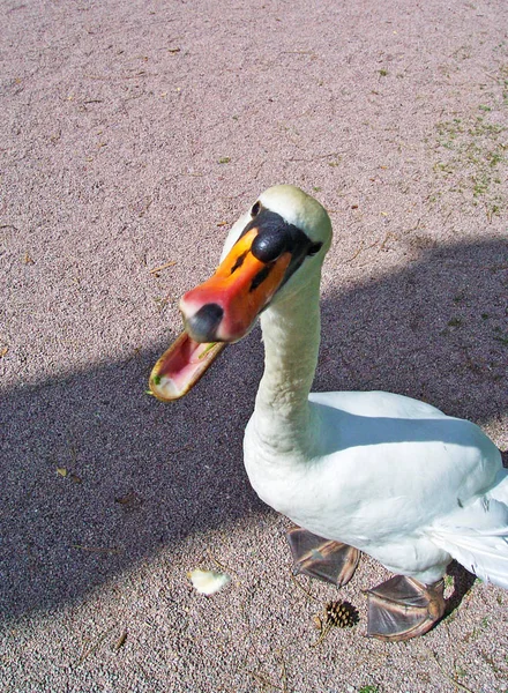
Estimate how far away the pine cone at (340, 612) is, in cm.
220.5
